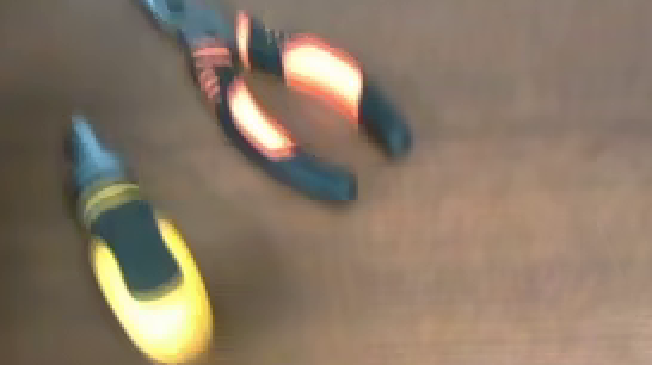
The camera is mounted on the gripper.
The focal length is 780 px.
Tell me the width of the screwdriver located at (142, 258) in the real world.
It's about 1.1 inches across.
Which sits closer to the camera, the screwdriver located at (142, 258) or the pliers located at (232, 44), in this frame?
Should be the screwdriver.
